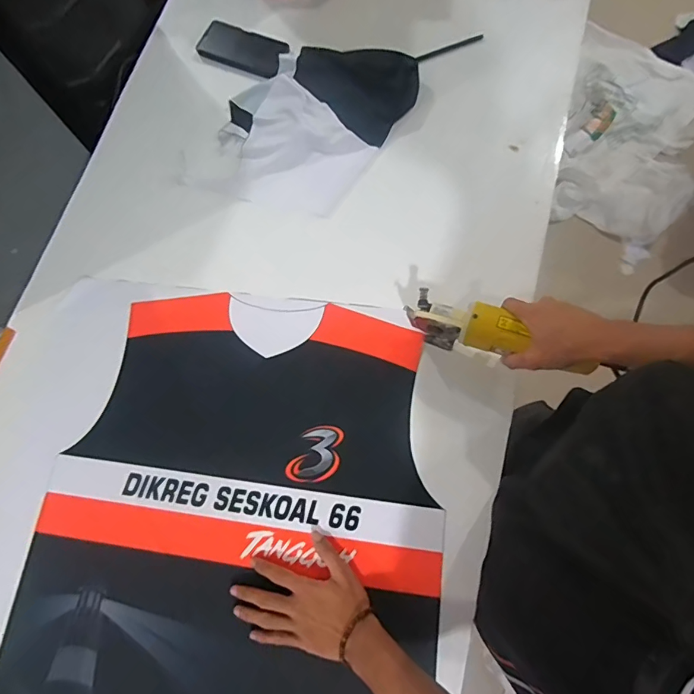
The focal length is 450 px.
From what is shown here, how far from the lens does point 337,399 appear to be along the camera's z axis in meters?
0.657

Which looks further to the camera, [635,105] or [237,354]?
[635,105]

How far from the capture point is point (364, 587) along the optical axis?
574mm

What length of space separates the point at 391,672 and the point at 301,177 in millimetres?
700

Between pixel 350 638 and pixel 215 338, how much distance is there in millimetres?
442

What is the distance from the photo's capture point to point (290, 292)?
27.89 inches

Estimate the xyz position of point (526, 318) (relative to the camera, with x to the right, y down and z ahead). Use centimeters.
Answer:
(22.0, -3.4, 54.6)

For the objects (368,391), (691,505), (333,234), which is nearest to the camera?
(691,505)

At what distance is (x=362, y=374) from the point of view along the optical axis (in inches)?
26.17

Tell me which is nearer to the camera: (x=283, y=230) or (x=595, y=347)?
(x=595, y=347)

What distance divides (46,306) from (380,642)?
684 mm

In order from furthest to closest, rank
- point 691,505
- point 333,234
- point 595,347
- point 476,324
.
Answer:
point 333,234
point 476,324
point 595,347
point 691,505

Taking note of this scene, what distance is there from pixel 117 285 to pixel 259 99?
41.1 cm

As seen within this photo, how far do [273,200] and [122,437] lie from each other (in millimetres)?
440

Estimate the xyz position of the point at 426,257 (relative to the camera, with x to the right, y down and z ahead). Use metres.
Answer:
(0.125, -0.140, 0.701)

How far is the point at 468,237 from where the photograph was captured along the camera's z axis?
713 mm

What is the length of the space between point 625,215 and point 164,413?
156.0 centimetres

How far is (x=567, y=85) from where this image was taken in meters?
0.787

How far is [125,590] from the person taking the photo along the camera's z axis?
592 millimetres

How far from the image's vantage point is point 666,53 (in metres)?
1.711

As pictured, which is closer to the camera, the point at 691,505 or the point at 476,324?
the point at 691,505

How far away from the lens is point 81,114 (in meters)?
0.819

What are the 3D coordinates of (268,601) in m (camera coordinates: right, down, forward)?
(-0.097, 0.316, 0.555)
